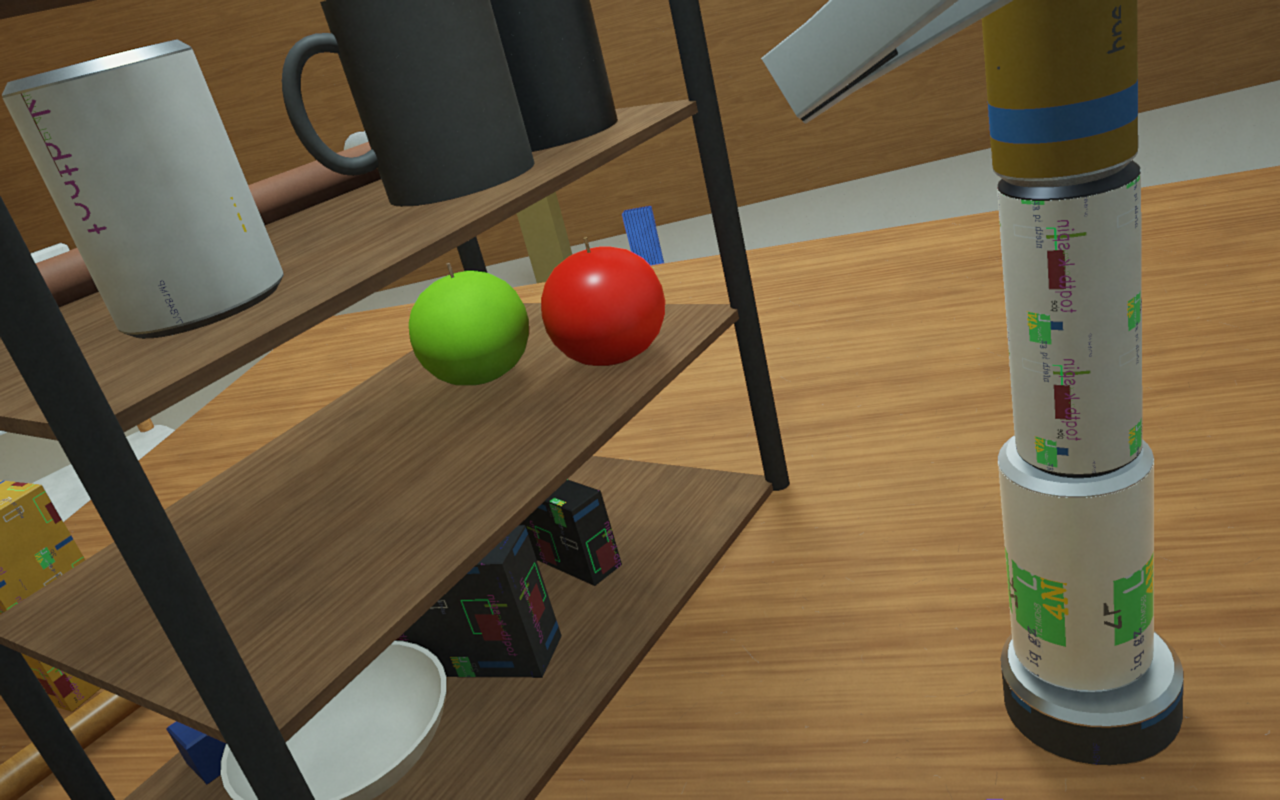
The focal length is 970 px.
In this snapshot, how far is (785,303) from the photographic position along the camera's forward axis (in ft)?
3.65

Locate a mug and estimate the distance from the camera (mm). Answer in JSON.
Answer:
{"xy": [419, 96], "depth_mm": 510}

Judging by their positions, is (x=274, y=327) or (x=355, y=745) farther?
(x=355, y=745)

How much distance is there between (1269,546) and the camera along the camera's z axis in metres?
0.59

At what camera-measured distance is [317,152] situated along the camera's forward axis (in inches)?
20.91

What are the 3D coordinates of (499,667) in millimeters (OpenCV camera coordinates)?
(-91, 172, 625)

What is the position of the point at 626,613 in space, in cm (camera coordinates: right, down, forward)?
(-0.9, 14.5, 66.0)

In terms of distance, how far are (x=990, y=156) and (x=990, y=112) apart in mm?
3868

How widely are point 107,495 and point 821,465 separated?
56.2 cm

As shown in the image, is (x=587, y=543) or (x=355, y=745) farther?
(x=587, y=543)

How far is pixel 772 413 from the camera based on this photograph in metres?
0.74

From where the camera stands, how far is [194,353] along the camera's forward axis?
38.2cm

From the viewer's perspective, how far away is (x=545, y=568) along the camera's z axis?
73.1cm

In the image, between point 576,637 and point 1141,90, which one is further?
point 1141,90

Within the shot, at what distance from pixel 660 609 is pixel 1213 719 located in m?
0.32

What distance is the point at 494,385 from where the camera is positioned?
0.68 metres

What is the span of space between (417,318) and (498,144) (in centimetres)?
16.2

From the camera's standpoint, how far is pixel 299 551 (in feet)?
1.74
